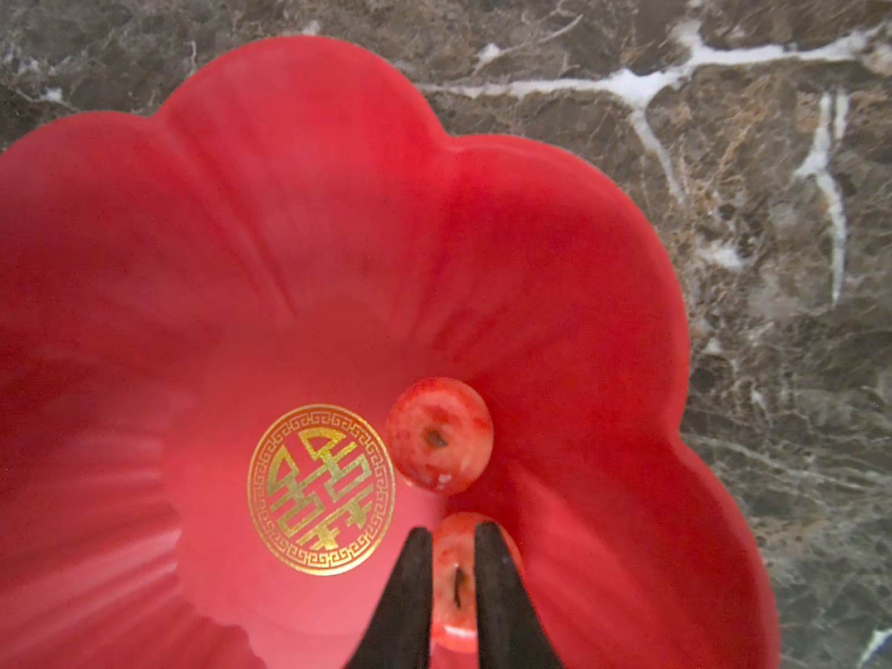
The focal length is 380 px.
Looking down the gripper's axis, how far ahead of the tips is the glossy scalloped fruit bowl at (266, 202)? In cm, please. about 7.2 centimetres
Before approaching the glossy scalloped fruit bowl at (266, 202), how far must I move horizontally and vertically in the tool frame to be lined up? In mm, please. left: 66 millimetres and up: 67 millimetres
